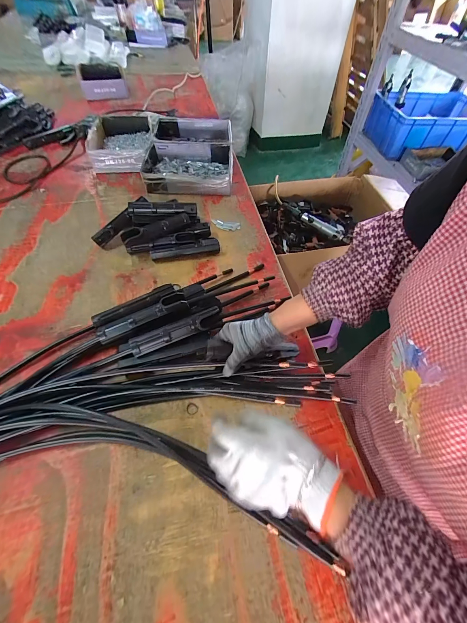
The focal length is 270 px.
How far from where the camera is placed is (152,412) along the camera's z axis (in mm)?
452

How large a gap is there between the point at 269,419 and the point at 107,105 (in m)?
1.501

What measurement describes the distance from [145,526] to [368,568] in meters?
0.272

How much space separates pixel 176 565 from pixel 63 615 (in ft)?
0.407

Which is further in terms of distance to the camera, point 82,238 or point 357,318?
point 82,238

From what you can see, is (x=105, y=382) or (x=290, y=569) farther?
(x=105, y=382)

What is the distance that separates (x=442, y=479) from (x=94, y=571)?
1.306 feet

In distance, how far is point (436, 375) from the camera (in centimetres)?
20.7

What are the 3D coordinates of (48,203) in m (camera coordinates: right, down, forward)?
(-0.499, -0.302, 0.757)

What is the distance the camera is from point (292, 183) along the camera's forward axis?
0.970m

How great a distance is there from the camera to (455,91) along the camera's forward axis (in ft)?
4.480

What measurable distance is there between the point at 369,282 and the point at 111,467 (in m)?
0.445

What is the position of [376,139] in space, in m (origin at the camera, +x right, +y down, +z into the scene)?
(0.789, -0.943, 1.357)

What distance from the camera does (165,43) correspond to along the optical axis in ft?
6.646

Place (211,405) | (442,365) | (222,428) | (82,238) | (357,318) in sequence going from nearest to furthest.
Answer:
1. (442,365)
2. (222,428)
3. (357,318)
4. (211,405)
5. (82,238)

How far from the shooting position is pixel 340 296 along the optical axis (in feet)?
1.184

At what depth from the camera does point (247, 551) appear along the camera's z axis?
1.179 feet

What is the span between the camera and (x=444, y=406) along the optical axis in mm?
189

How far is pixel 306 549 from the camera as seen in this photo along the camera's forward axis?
34.9 cm

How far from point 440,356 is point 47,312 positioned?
63.6 cm

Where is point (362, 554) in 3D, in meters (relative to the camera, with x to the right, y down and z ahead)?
(0.113, 0.207, 0.240)

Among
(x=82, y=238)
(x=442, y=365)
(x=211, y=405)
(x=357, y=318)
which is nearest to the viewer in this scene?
(x=442, y=365)

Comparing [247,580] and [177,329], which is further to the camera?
[177,329]
